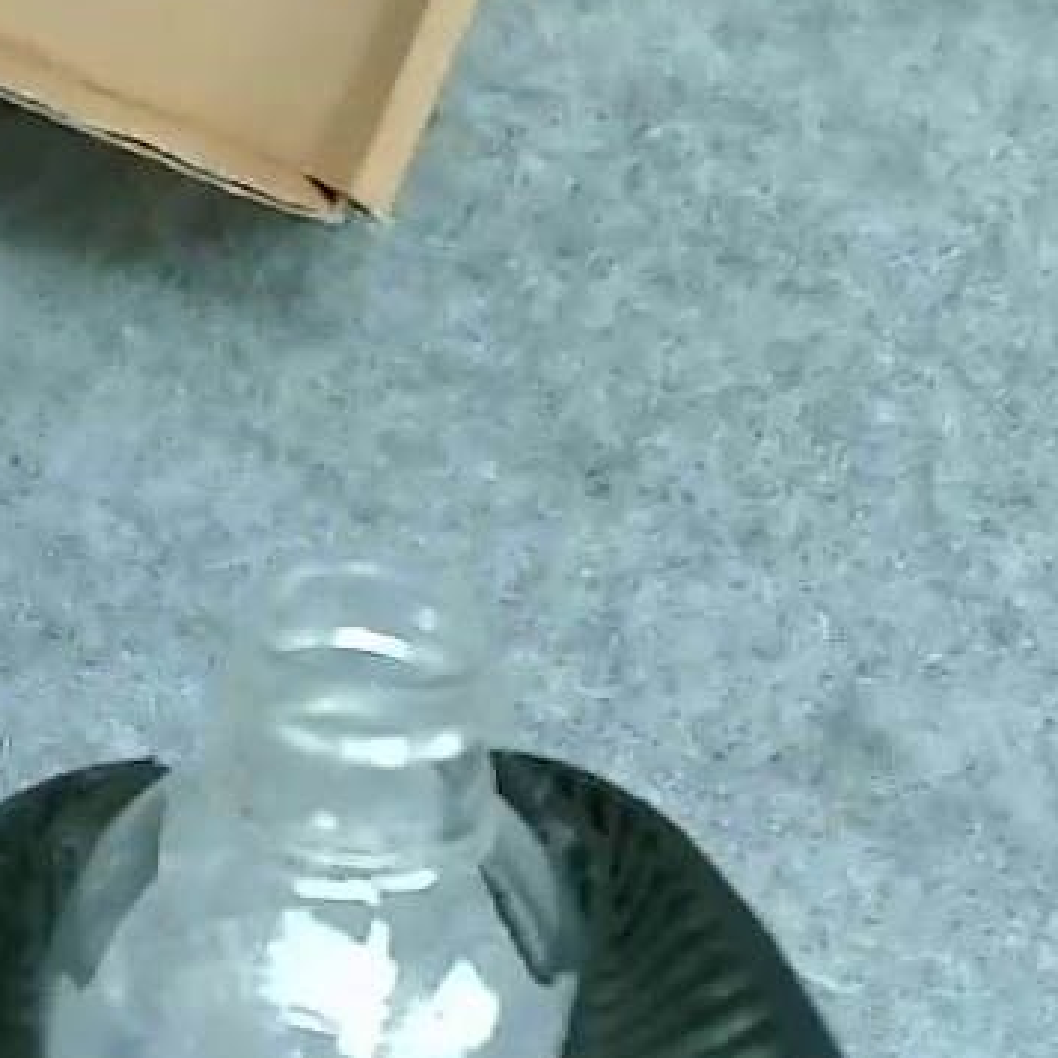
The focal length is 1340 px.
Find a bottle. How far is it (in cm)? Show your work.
Pixel: (358, 881)
Opposite edges: (73, 901), (576, 907)
Span in pixels = sqrt((576 - 73)^2 + (907 - 901)^2) = 503 px
Actual span ≈ 3.9 cm
Distance from the camera = focal length * actual span / span in pixels = 1340 * 3.9 / 503 = 10.4 cm
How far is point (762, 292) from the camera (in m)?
0.223
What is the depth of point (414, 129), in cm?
17.4
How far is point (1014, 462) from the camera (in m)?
0.233
